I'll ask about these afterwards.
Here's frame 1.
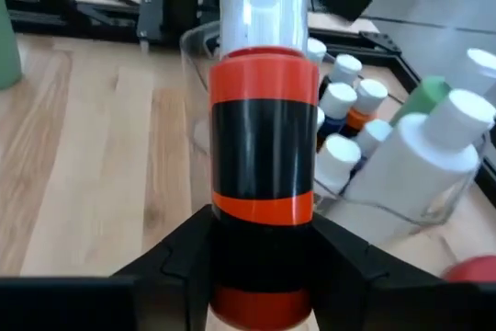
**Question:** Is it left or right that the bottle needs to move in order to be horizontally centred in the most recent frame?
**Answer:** left

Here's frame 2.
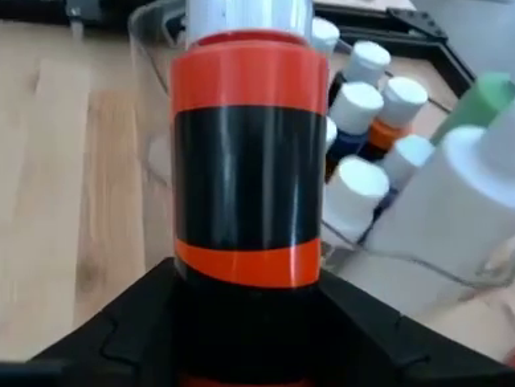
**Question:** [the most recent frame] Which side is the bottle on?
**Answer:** right

